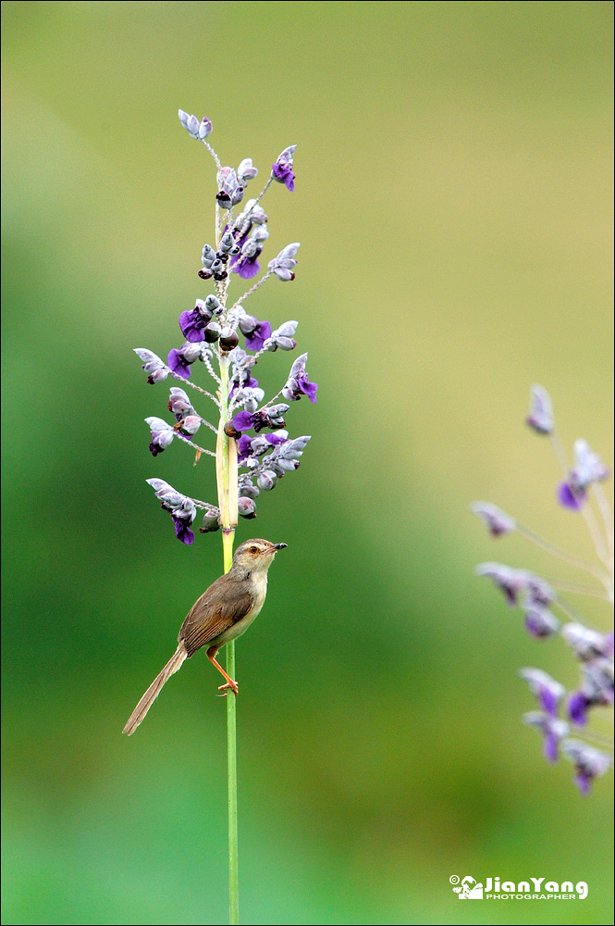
the purple flower seen at (x=582, y=476)/the surface at (x=202, y=625) closer to camera:
the purple flower seen at (x=582, y=476)
range the flower stem seen at (x=229, y=531) to the purple flower seen at (x=582, y=476):
6.7 inches
line length the small brown bird seen at (x=218, y=618) to the surface at (x=234, y=618):
0.3 inches
depth to the small brown bird seen at (x=218, y=618):
26.2 inches
the surface at (x=202, y=625) → the surface at (x=278, y=454) length:
3.6 inches
the flower stem seen at (x=229, y=531) z-depth:
25.6 inches
